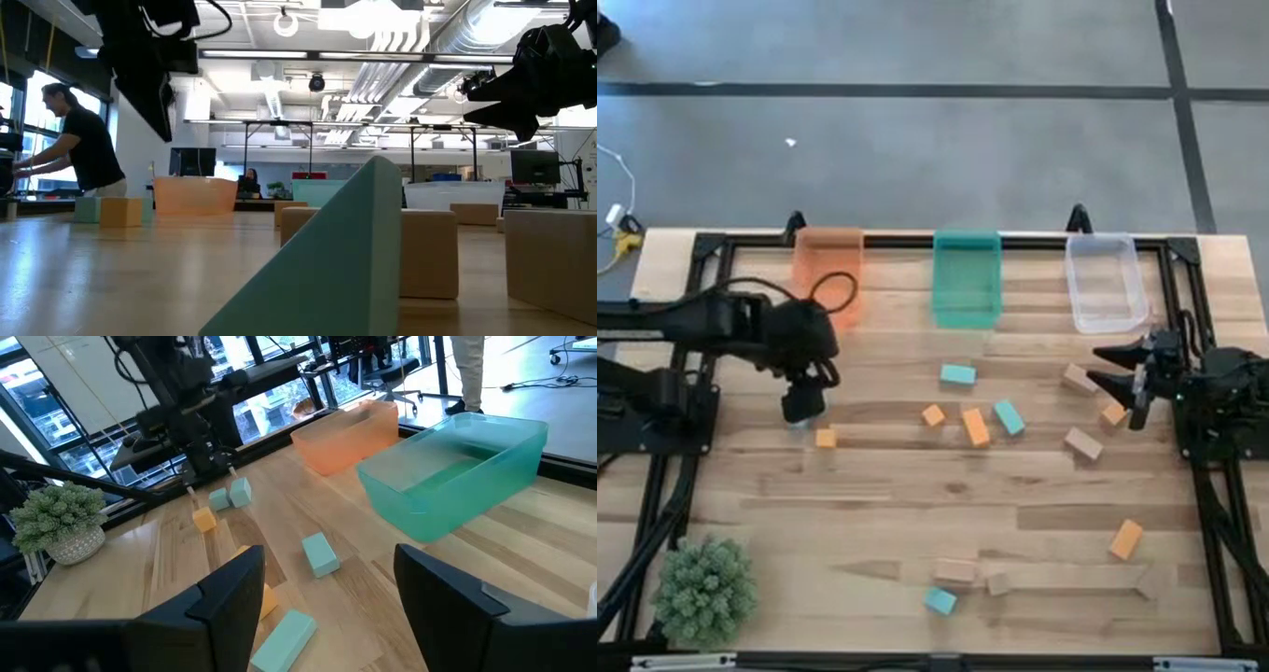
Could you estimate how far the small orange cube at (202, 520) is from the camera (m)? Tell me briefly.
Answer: About 0.517 m from the camera.
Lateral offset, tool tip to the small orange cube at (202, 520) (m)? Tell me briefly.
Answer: 0.184 m to the left, more or less.
